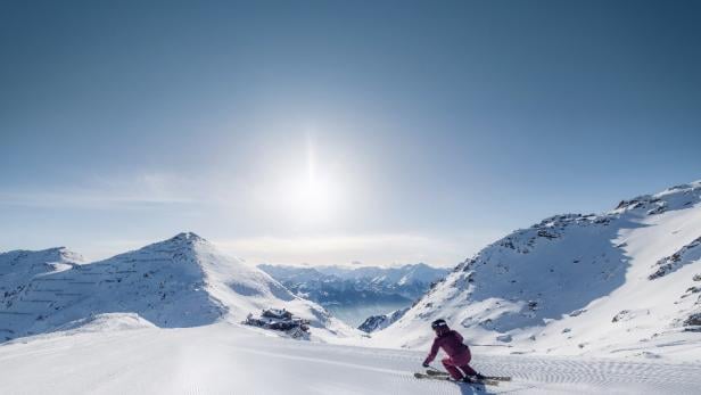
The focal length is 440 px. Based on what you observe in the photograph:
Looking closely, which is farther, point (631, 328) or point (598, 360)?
point (631, 328)

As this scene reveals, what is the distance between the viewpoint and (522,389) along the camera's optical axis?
983cm

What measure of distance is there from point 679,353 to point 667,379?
757 centimetres

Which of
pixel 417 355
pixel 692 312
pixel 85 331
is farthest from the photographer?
pixel 692 312

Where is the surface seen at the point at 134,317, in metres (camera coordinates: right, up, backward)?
(-38.78, -21.49, -79.69)

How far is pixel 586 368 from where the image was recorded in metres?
11.7

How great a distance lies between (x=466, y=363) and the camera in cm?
1118

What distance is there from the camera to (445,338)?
11422 mm

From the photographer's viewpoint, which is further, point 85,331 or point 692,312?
point 692,312

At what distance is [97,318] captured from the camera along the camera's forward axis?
74.6 meters

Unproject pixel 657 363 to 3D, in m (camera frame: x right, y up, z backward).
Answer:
(8.06, -4.36, -11.64)

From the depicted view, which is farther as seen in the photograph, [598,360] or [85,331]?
[85,331]

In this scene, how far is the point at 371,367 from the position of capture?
44.7 feet

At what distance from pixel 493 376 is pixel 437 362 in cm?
334

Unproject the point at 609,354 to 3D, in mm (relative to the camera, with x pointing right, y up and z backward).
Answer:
(15107, -9164, -25859)

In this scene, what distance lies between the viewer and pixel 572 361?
13.0 meters

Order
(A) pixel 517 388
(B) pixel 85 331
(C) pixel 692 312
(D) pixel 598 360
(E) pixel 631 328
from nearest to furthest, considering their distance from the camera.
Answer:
(A) pixel 517 388
(D) pixel 598 360
(B) pixel 85 331
(C) pixel 692 312
(E) pixel 631 328

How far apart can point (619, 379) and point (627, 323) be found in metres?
82.9

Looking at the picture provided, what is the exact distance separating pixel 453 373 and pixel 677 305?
81.4 m

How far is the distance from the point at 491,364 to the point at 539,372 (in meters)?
2.24

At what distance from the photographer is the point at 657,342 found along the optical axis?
27.2 m

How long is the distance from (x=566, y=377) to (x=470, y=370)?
7.35ft

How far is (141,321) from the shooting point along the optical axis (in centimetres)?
7512
